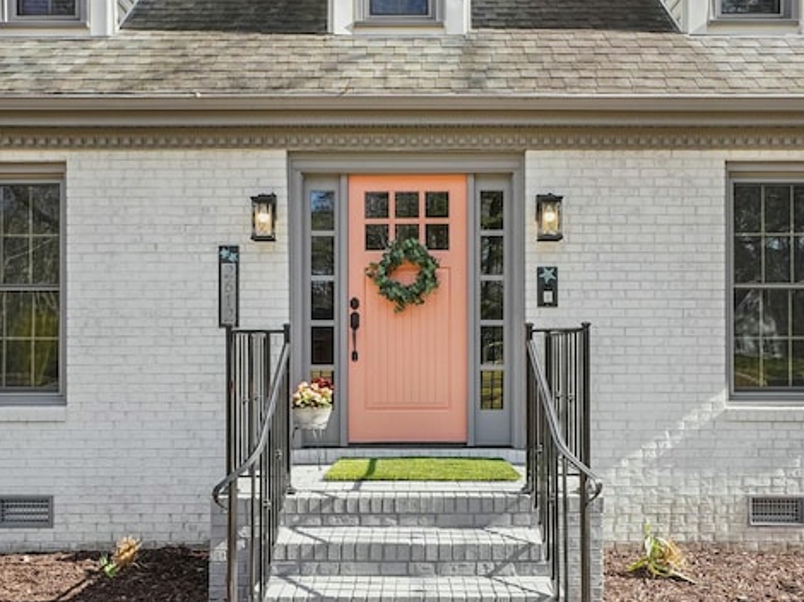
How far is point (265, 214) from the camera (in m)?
5.89
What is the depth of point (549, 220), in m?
5.88
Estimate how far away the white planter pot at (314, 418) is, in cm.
573.4
